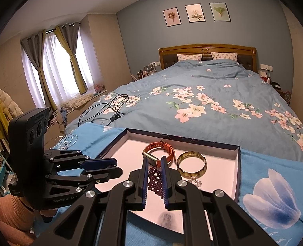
Question: Which of these is closer to the viewer: the spot at pixel (174, 182) or the spot at pixel (228, 163)?
Answer: spot at pixel (174, 182)

Question: For this image, determine the depth of the spot at pixel (196, 204). Report lengths in centimeters. Just the number.
Answer: 5.5

Question: Estimate the camera's range to the spot at pixel (109, 77). Report lengths in centimeters. Just the number.
Answer: 244.9

Question: From this vantage point, how far off is the spot at pixel (150, 66)? Report lengths in centimeters. Just the number.
Answer: 245.2

